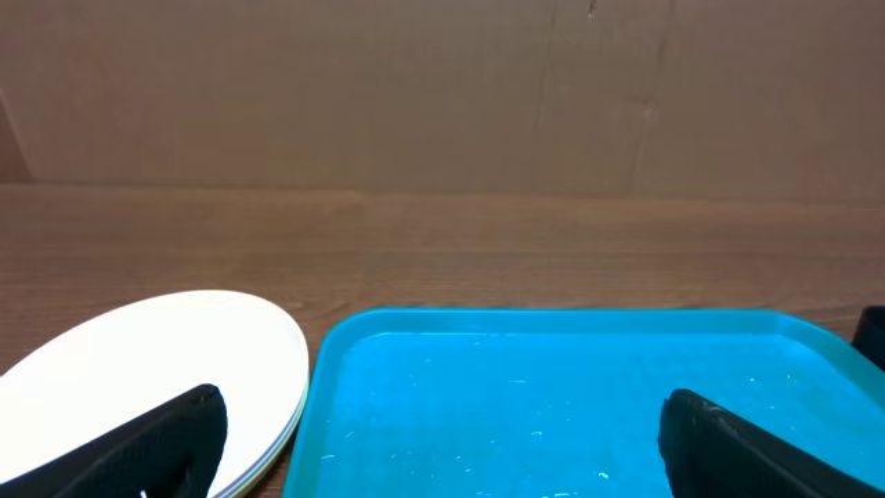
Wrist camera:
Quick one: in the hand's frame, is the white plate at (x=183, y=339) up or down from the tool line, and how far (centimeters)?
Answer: 12.7 down
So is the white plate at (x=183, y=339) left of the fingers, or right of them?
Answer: left
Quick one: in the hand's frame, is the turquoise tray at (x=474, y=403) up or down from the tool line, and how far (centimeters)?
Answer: 15.2 down
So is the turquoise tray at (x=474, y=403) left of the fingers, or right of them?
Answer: right
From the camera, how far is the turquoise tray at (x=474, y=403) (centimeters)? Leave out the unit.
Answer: 30.0
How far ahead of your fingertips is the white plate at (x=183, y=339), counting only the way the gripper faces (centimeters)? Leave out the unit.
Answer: 18.9
